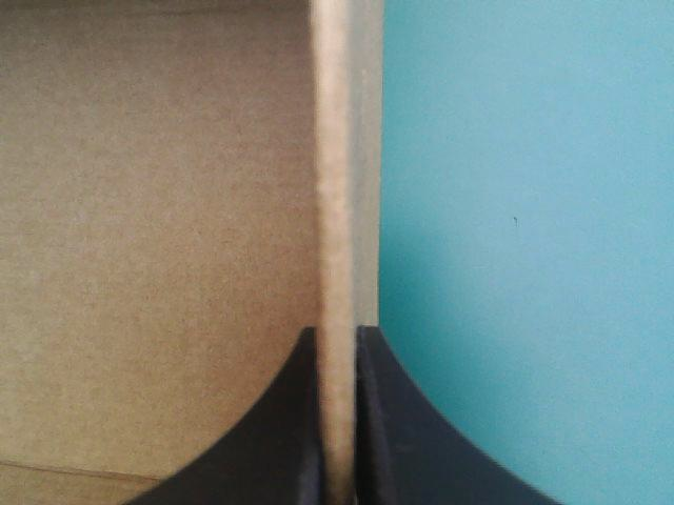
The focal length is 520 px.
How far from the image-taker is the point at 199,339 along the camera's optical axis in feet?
0.589

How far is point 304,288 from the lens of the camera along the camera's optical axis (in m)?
0.172

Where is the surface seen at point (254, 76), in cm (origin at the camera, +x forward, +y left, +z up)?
(16.2, 2.5, 4.7)

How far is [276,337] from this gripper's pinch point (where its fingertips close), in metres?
0.058

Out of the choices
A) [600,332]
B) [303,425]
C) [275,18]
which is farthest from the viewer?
[600,332]

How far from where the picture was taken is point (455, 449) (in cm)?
7.3

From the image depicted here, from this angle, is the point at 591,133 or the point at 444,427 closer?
the point at 444,427

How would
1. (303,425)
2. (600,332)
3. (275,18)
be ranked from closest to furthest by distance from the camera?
(303,425), (275,18), (600,332)

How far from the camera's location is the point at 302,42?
159mm

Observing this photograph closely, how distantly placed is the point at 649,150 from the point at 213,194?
276 millimetres

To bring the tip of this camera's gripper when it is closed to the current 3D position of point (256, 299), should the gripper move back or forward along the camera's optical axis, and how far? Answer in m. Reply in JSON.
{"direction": "forward", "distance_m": 0.053}

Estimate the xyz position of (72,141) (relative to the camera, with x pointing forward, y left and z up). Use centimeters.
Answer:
(17.3, 8.7, 2.9)

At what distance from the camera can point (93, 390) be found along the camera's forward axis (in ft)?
0.620

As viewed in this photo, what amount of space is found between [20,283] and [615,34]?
35.9 cm

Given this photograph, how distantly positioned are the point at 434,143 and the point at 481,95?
4.5 centimetres

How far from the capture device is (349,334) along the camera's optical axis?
0.084 meters

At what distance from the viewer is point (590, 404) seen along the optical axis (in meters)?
0.298

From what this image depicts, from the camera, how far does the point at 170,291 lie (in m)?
0.178

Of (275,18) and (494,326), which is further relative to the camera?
(494,326)

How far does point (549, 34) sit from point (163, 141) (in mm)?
283

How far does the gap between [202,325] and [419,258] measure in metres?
0.187

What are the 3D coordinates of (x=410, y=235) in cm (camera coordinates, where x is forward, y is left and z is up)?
(34.0, -4.9, -0.5)

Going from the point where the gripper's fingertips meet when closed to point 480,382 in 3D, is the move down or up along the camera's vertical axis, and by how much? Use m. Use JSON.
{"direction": "down", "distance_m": 0.060}

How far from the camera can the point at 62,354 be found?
188mm

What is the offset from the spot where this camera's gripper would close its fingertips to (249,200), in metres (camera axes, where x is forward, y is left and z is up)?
(0.047, 0.030, 0.041)

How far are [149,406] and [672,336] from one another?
10.97 inches

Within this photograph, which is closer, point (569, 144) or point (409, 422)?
point (409, 422)
